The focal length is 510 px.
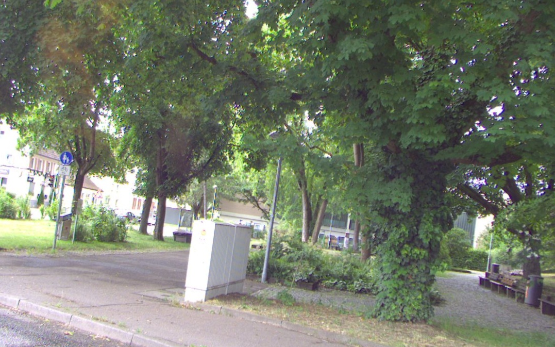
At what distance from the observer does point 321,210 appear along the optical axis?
138 ft

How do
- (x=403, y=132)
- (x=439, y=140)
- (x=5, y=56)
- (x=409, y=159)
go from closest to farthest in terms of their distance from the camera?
(x=439, y=140), (x=403, y=132), (x=409, y=159), (x=5, y=56)

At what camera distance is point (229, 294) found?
30.6 feet

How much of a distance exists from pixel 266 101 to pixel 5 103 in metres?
8.60

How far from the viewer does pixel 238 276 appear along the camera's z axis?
9775 mm

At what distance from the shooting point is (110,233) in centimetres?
2108

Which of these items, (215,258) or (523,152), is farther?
(215,258)

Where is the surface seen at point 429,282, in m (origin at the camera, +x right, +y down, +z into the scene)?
(2.49, 1.74, 8.55)

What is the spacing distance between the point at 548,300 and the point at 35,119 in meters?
24.0

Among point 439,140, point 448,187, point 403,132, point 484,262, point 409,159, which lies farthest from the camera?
point 484,262

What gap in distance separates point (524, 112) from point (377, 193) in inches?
93.7

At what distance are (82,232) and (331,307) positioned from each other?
11856 mm

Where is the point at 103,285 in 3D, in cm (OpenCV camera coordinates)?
(-326, 201, 918)

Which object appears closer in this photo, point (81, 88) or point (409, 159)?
point (409, 159)

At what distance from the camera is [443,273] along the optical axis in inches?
322

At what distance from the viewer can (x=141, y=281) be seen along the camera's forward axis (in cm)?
1065

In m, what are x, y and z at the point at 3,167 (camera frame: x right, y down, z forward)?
(-31.48, -0.72, 56.38)

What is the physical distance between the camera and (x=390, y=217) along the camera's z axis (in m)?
8.86

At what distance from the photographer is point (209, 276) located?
26.8 feet

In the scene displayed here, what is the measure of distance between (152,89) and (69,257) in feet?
16.9

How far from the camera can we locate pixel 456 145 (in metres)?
8.62

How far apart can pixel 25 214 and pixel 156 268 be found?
21235 millimetres

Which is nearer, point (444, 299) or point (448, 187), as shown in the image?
point (448, 187)
